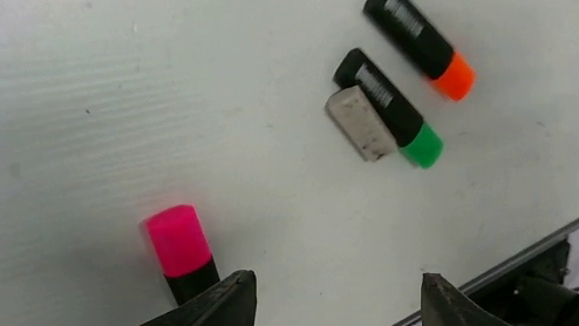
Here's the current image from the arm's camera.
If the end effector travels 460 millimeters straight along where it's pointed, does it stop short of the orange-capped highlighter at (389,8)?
No

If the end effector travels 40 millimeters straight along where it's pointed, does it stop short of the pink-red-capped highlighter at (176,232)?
Yes

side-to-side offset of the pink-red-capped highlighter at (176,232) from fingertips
Left: 3.4 inches

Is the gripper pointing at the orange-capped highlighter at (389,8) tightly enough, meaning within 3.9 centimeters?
Yes

